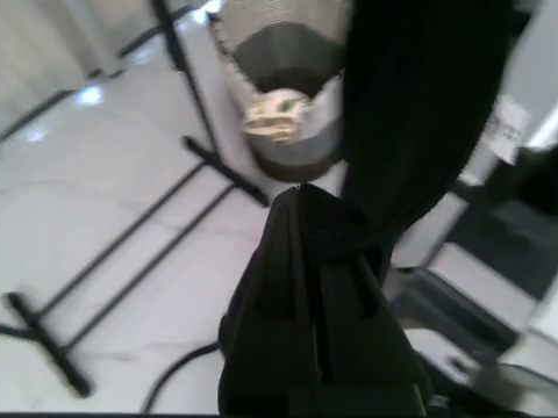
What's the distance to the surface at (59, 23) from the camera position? 129 cm
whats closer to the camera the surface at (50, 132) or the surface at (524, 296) the surface at (524, 296)
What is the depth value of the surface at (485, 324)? 47 cm
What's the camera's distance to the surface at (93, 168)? 131 cm
